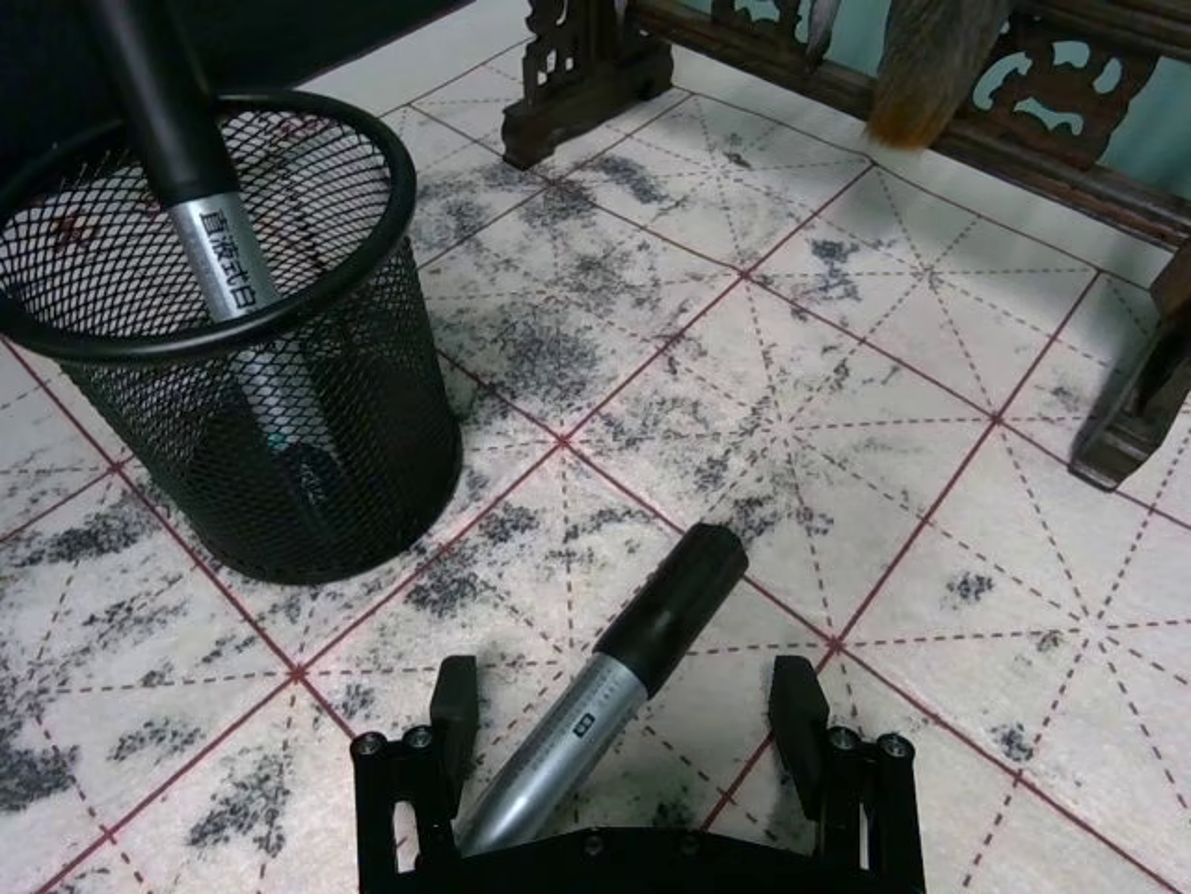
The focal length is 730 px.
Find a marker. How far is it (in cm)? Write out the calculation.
Position in the image: (646, 641)
Endpoints: (577, 676), (630, 720)
Apparent size = sqrt((630 - 577)**2 + (720 - 676)**2) = 69 px
Physical size ~ 1.6 cm
Depth = focal length * physical size / apparent size = 730 * 1.6 / 69 = 16.9 cm
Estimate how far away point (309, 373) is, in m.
0.154
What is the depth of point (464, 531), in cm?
21.9
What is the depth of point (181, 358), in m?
0.133
